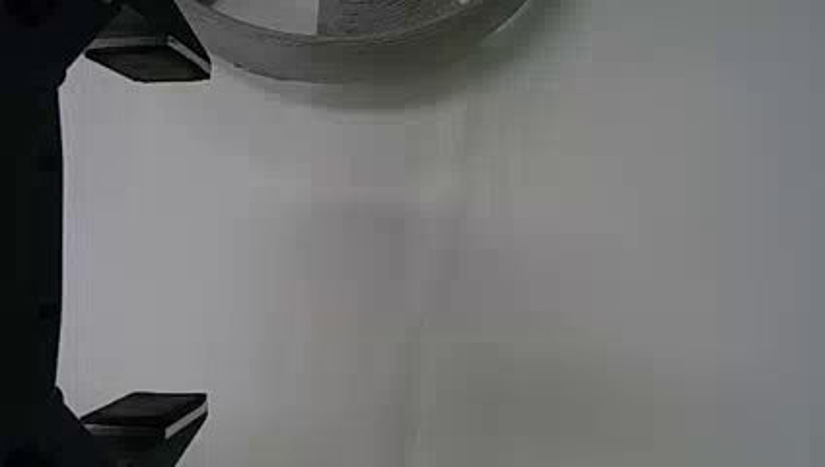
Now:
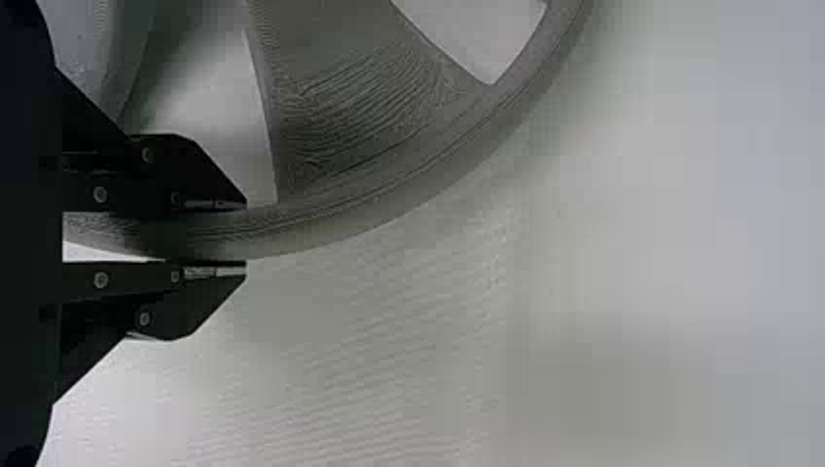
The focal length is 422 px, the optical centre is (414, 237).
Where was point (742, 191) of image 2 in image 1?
[629, 89]
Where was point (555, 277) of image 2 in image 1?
[495, 135]
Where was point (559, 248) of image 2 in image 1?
[499, 116]
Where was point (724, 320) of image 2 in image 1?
[608, 174]
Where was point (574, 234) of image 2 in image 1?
[511, 108]
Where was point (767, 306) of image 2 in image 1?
[637, 168]
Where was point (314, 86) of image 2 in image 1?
out of view
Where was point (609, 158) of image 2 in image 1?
[540, 59]
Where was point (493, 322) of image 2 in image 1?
[450, 162]
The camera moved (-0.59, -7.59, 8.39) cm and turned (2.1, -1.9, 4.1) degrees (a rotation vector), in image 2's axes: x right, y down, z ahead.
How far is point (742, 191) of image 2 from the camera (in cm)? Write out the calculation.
Match in image 1: (629, 89)
Lens distortion: small
Without the rotation = (629, 89) rotated by (-2.1, 1.9, -4.1) degrees = (633, 88)
Parallax in x = 633 - 742 = -109 px
Pixels from centre = 633 - 414 = 219 px
Depth = (focal length · move right - pixels from centre · move ahead) / parallax = (422 · (-0.59) - 219 · 8.39) / (-109) = (-248.98 - 1837.41) / (-109) = -2086.39 / (-109) = 19.1 cm
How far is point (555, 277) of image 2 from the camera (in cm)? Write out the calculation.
Match in image 1: (495, 135)
Lens distortion: small
Without the rotation = (495, 135) rotated by (-2.1, 1.9, -4.1) degrees = (502, 145)
Parallax in y = 145 - 277 = -132 px
Pixels from centre = 145 - 237 = -92 px
Depth = (focal length · move down - pixels from centre · move ahead) / parallax = (422 · (-7.59) - (-92) · 8.39) / (-132) = (-3202.98 - (-771.88)) / (-132) = -2431.1 / (-132) = 18.4 cm
